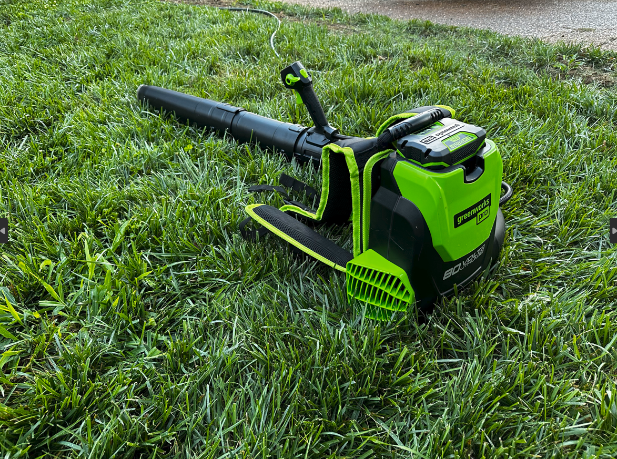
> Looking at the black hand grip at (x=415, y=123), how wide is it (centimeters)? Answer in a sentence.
A grasp on the black hand grip at (x=415, y=123) requires a jaw opening of about 3.2 centimeters.
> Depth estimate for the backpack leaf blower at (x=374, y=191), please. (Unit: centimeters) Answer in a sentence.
The backpack leaf blower at (x=374, y=191) appears at a camera distance of 121.9 centimeters.
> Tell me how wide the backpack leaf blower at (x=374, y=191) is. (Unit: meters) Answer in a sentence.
The span of the backpack leaf blower at (x=374, y=191) from edge to edge is 0.449 meters.
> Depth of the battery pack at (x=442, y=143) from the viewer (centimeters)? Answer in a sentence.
The range from the camera to the battery pack at (x=442, y=143) is 110.5 centimeters.
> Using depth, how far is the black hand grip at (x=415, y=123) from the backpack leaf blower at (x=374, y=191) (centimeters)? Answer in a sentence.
A straight line from the black hand grip at (x=415, y=123) to the backpack leaf blower at (x=374, y=191) would be 17.1 centimeters long.
